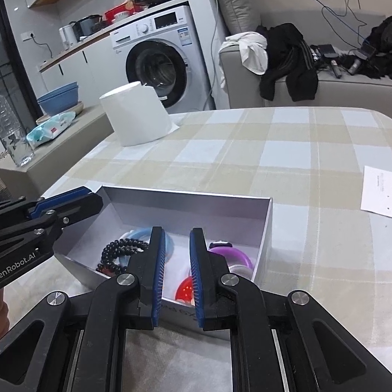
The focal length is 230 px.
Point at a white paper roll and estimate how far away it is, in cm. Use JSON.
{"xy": [139, 114], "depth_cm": 45.4}
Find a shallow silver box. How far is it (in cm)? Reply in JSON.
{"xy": [189, 206], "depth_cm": 20.6}
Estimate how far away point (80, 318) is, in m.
0.062
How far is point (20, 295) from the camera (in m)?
0.211
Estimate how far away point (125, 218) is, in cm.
26.7
